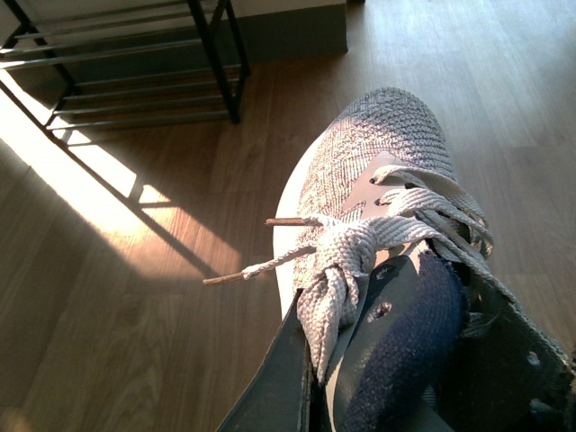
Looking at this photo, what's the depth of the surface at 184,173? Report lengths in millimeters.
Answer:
760 mm
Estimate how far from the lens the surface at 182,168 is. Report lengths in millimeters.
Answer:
769 mm
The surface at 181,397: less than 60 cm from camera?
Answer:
yes
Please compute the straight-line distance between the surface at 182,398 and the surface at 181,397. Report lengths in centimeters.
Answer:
0.2 cm
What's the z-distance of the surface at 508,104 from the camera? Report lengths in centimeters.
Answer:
72.9 cm
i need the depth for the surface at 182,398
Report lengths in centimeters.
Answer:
50.6 cm
